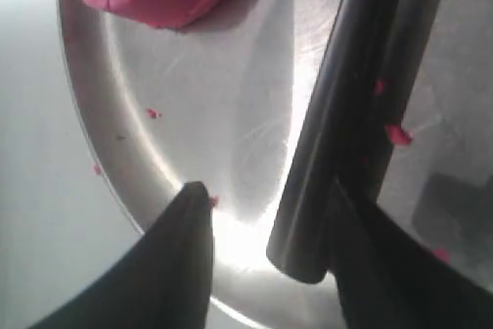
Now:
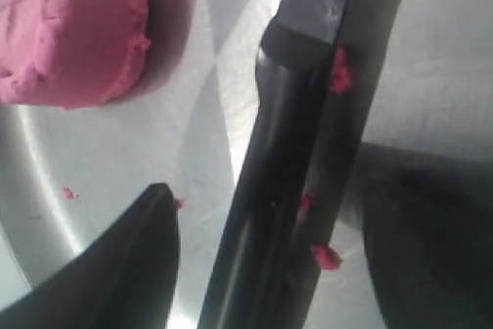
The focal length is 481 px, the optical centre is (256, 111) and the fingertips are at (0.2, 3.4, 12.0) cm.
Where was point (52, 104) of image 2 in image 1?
[145, 20]
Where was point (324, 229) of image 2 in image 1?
[397, 107]
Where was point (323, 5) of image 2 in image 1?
out of view
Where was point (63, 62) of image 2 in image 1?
out of view
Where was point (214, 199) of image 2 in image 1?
[283, 103]
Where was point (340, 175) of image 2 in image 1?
[414, 56]
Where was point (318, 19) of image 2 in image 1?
out of view
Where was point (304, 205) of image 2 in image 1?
[378, 89]
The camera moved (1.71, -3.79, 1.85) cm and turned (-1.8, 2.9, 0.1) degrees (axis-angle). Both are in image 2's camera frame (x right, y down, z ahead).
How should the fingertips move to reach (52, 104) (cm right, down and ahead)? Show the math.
Match in image 1: (145, 20)
Lens distortion: small
Without the rotation = (145, 20) rotated by (1.8, -2.9, -0.1) degrees = (118, 3)
Parallax in y = 3 - 104 = -101 px
Pixels from centre = 3 - 111 = -108 px
Depth = (focal length × move down - pixels from centre × move ahead) / parallax = (481 × (-3.79) - (-108) × 1.85) / (-101) = (-1822.99 - (-199.8)) / (-101) = -1623.19 / (-101) = 16.1 cm
Right of the camera = (x - centre x) × depth / focal length = (52 - 256) × 16.1 / 481 = -6.8 cm
Down from the camera = (y - centre y) × depth / focal length = (104 - 111) × 16.1 / 481 = -0.2 cm
Offset = (right, down, depth) - fingertips = (-6.8, -0.2, 16.1) - (0.2, 3.4, 12.0) = (-7.0, -3.6, 4.1) cm
Would the fingertips close on that exact spot? no
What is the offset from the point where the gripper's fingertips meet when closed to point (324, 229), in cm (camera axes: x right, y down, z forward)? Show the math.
Match in image 1: (397, 107)
Lens distortion: small
Without the rotation = (397, 107) rotated by (1.8, -2.9, -0.1) degrees = (371, 92)
Parallax in y = 92 - 229 = -137 px
Pixels from centre = 92 - 111 = -19 px
Depth = (focal length × move down - pixels from centre × move ahead) / parallax = (481 × (-3.79) - (-19) × 1.85) / (-137) = (-1822.99 - (-35.15)) / (-137) = -1787.84 / (-137) = 13.0 cm
Right of the camera = (x - centre x) × depth / focal length = (324 - 256) × 13.0 / 481 = 1.8 cm
Down from the camera = (y - centre y) × depth / focal length = (229 - 111) × 13.0 / 481 = 3.2 cm
Offset = (right, down, depth) - fingertips = (1.8, 3.2, 13.0) - (0.2, 3.4, 12.0) = (1.6, -0.2, 1.0) cm
Would the fingertips close on that exact spot? maybe
